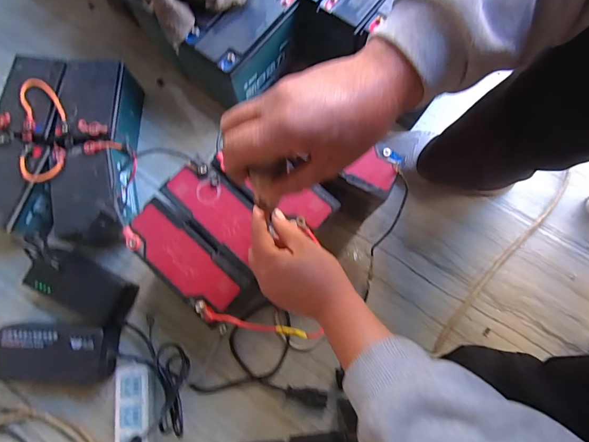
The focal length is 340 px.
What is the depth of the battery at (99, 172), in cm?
59.1
